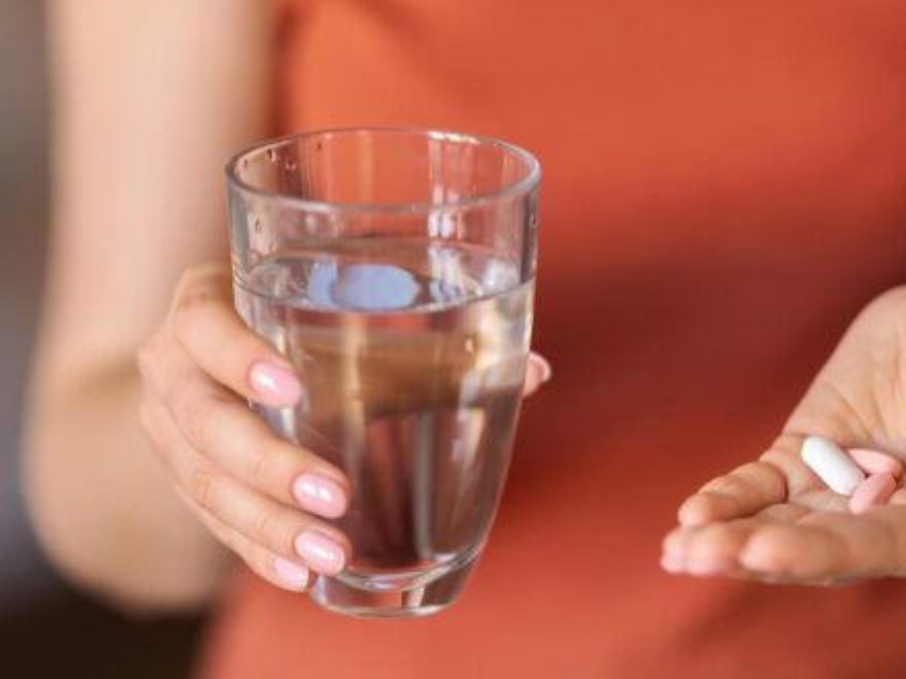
**What's the grasp width for the clear glass near [396, 336]?
(A) 0.07 m
(B) 0.02 m
(C) 0.16 m
(D) 0.04 m**
A

**Report the longest visible dimension of the glass rim near [402, 204].
(A) 0.13 m
(B) 0.08 m**
B

**The length of the clear glass near [396, 336] is what?
(A) 0.03 m
(B) 0.13 m
(C) 0.26 m
(D) 0.06 m**
B

**How far is the glass rim near [402, 204] from me, looking through this camera?
(A) 0.68 m
(B) 0.32 m**
A

